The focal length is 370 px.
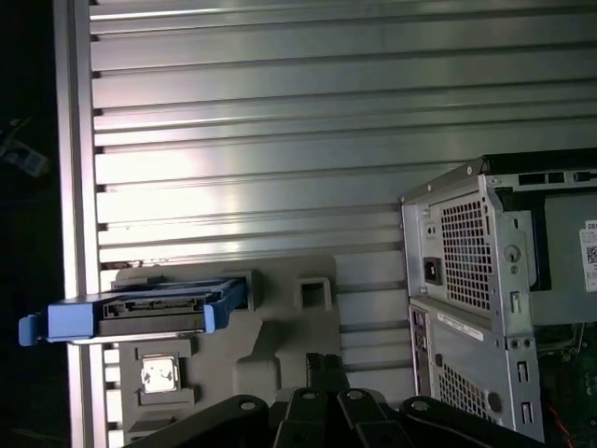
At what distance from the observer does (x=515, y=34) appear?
39.1 cm

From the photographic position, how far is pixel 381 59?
15.26 inches

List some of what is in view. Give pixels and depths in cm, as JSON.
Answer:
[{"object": "disk", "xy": [140, 314], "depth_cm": 21.7}, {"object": "grey fixture", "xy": [281, 341], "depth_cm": 36.5}]

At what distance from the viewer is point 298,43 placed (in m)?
0.387

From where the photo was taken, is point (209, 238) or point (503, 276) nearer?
point (503, 276)

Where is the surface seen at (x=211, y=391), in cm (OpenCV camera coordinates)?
(-8.5, 15.9, 35.9)

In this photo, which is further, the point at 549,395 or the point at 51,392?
the point at 51,392

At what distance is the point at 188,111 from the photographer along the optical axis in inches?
15.04

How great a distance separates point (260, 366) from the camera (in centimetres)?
22.6

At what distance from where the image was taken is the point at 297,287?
0.329m

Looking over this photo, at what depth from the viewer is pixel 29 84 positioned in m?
1.215

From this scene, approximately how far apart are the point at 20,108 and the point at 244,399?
149.3cm

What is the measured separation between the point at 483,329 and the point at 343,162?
0.704 feet

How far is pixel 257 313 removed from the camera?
365mm

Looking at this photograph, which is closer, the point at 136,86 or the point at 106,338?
the point at 106,338

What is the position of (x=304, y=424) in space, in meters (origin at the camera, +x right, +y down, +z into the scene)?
(0.002, 0.049, 0.093)

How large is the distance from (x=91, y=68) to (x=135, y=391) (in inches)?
13.05

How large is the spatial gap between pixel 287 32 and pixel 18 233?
1.222 meters
